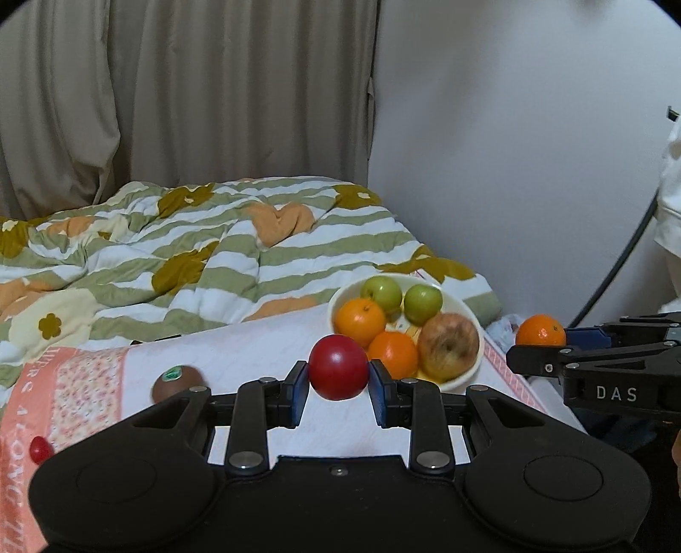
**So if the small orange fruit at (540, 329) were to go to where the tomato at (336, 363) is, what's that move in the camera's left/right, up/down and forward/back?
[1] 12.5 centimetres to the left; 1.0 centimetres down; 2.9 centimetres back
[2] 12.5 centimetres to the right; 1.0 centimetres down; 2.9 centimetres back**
1

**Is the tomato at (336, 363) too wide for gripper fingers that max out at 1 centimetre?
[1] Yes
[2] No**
1

